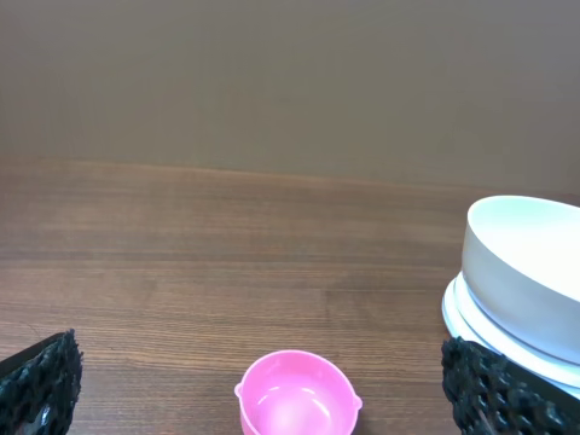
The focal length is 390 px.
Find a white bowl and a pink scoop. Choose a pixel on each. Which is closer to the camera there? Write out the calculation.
White bowl: at (558, 265), depth: about 36.4 cm
Pink scoop: at (299, 400), depth: about 27.0 cm
Depths: 27.0 < 36.4
Closer to the camera: pink scoop
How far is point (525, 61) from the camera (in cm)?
54.9
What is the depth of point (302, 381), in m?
0.274
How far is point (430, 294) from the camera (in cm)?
39.4
